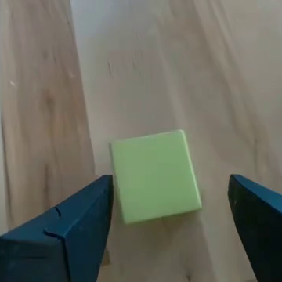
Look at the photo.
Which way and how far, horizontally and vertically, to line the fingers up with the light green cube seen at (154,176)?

left: 0.9 cm / up: 1.0 cm

